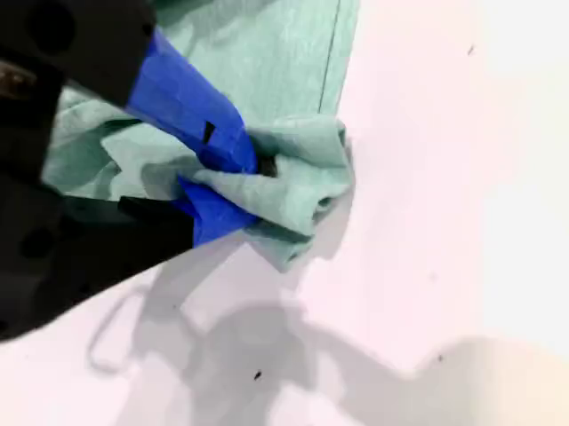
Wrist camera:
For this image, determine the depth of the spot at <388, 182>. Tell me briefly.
Roughly 13.0 cm.
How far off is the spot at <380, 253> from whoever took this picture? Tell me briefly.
Roughly 12.7 cm.
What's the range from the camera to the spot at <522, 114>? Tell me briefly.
11.5 cm.
